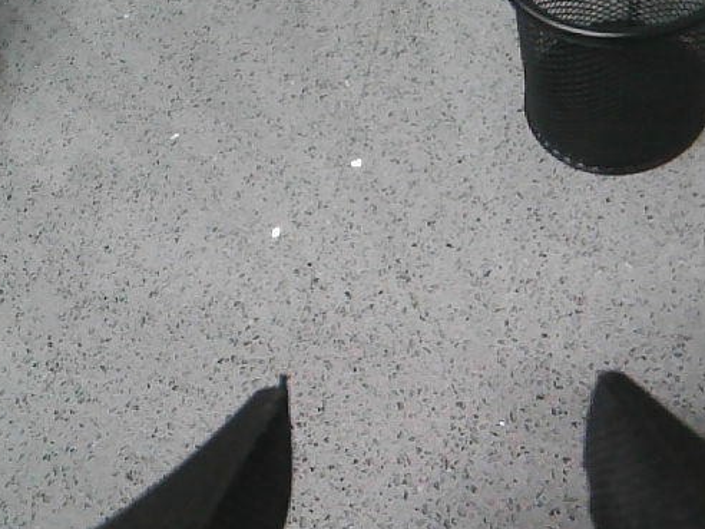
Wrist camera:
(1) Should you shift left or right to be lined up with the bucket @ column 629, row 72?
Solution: Right.
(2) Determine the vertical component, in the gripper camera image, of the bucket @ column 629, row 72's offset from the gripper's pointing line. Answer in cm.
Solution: Up by 4.1 cm.
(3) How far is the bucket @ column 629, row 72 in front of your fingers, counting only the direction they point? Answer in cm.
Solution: Approximately 14.7 cm.
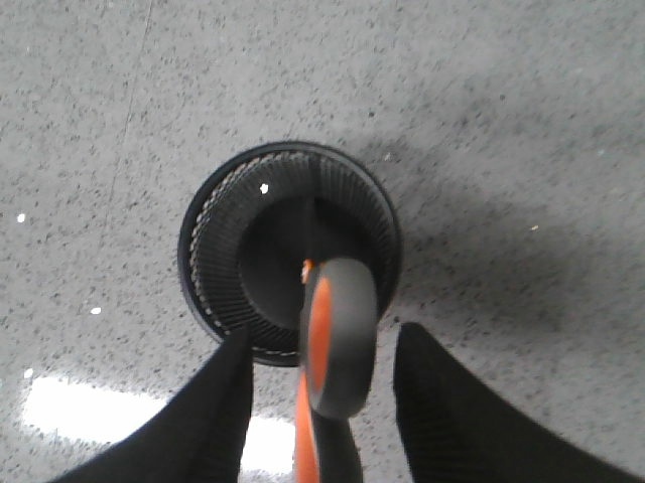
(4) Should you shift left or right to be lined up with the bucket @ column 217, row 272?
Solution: Left.
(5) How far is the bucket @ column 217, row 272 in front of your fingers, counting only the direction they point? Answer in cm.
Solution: Approximately 11.6 cm.
